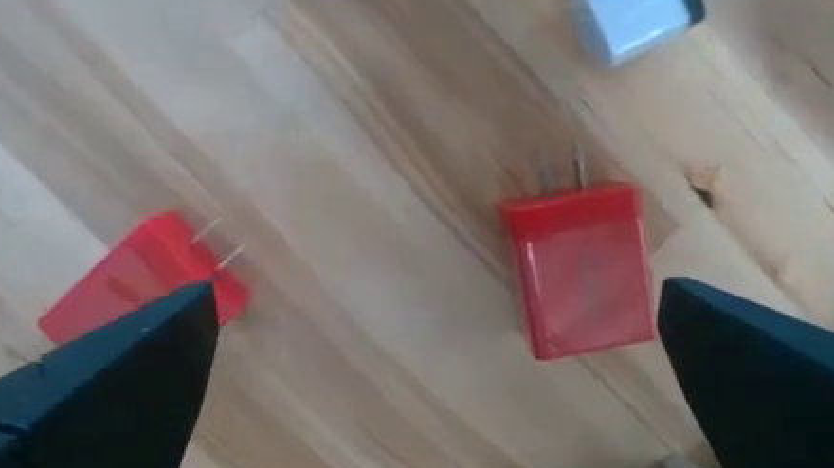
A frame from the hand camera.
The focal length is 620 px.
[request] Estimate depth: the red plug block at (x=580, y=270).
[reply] 21.1 centimeters
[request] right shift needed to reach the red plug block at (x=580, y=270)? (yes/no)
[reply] yes
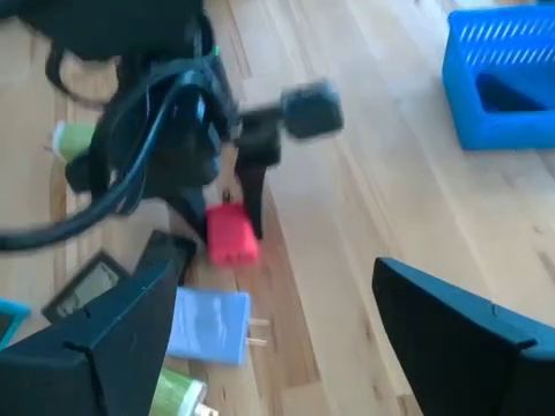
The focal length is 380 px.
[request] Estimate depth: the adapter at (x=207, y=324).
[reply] 24.8 centimeters
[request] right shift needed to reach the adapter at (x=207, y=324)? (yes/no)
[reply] no
